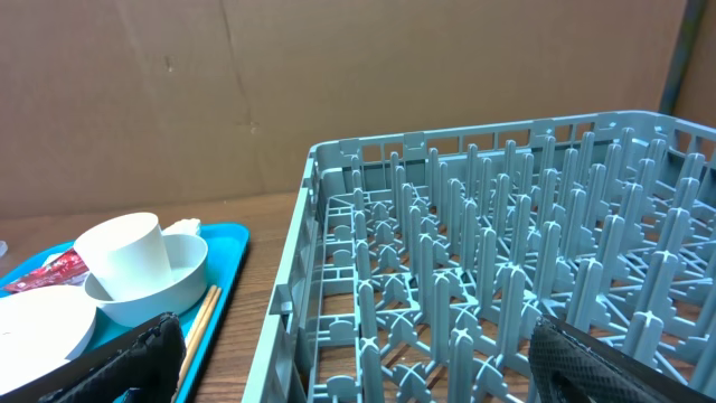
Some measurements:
Centering the tool tip on the grey-white bowl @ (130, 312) calls for a sideways translation of 21.4cm to the left.
The gripper's remaining advance to be level with the grey-white bowl is 19.2cm.
The teal tray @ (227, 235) is located 44.5cm from the end effector's fingertips.
